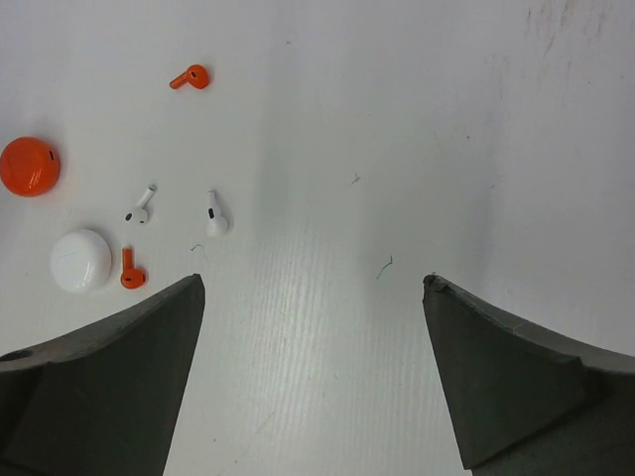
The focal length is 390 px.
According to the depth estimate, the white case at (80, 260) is 285 mm from the camera.
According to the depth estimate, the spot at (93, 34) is 313 mm from the camera.
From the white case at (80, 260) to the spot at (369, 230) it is 213 mm.
